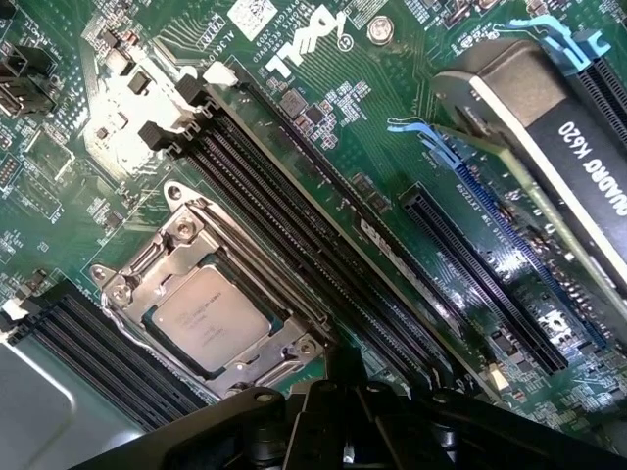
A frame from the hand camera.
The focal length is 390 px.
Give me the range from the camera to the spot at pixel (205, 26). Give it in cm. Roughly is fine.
about 13 centimeters
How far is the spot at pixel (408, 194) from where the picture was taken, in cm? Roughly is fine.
about 13 centimeters
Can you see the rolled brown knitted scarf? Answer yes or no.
no
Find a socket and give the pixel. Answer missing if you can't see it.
(211, 311)
